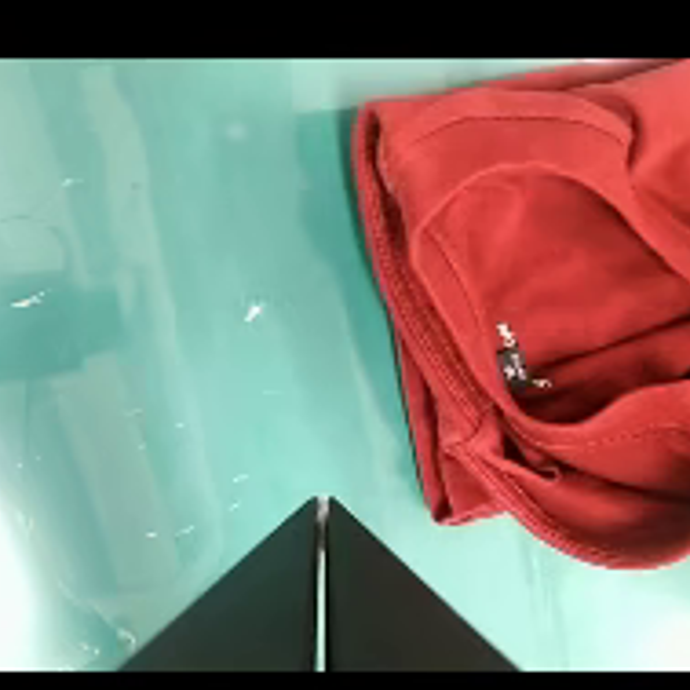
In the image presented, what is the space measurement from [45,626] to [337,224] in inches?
7.11

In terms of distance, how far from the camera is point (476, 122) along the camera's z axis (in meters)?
0.299

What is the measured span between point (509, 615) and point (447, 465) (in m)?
0.094

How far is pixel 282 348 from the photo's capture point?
32.4 cm

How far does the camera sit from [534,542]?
1.272 ft

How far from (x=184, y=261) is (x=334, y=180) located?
6.2cm

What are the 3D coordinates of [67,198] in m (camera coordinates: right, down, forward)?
(-0.091, -0.048, 0.287)

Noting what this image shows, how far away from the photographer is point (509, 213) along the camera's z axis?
320mm

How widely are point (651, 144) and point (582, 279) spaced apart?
54 millimetres

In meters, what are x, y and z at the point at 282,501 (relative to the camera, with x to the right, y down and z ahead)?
(-0.024, 0.061, 0.337)

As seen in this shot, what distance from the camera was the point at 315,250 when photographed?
322 mm

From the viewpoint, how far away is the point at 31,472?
0.980 ft

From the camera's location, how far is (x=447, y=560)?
37.1 cm

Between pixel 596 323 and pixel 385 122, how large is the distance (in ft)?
0.373

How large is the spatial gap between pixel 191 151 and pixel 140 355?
0.072 meters

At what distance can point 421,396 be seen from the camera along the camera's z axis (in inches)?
13.33

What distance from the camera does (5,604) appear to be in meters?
0.304

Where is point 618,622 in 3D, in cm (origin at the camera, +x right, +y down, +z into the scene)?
(13.1, 13.3, 41.7)
